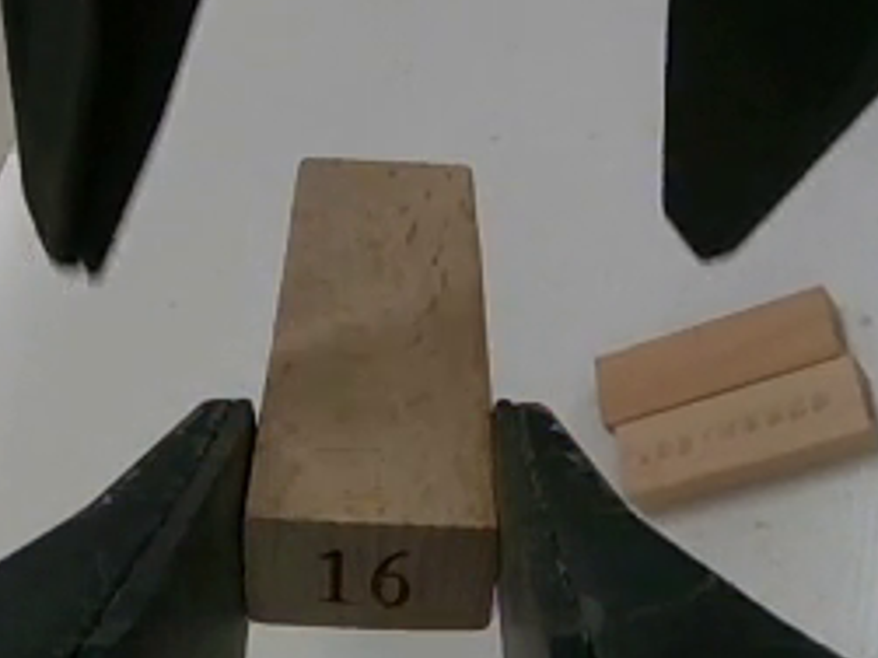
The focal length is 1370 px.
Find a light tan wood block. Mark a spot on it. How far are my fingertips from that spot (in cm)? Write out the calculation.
Where the fingertips would meet: pixel (368, 435), depth ≈ 14.9 cm
Light tan wood block: pixel (369, 530), depth ≈ 13.0 cm
Ahead = object depth - fingertip depth = 13.0 - 14.9 = -1.9 cm
Right of the fingertips ≈ 0.1 cm
Down from the fingertips ≈ 0.7 cm
Straight-line distance = √(ahead² + right² + down²) = √((-1.9)² + 0.1² + 0.7²) = 2.0 cm
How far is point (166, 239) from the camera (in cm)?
59.8
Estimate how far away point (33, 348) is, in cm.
61.4
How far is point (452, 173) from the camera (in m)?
0.188
